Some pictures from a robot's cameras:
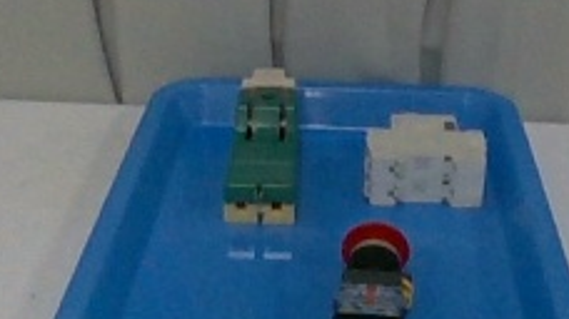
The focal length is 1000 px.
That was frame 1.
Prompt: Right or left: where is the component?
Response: right

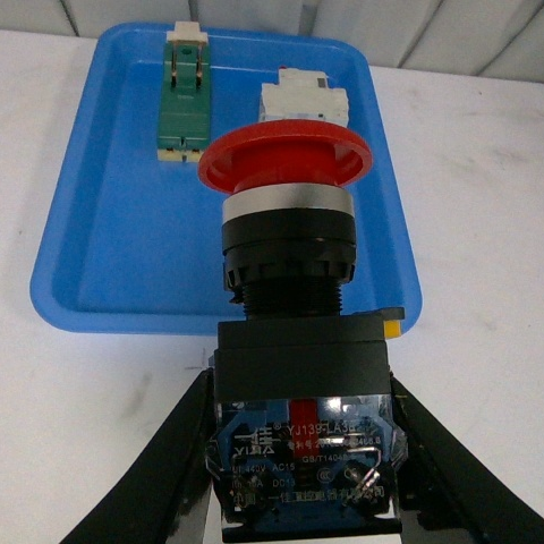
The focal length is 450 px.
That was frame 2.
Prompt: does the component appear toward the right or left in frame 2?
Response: left

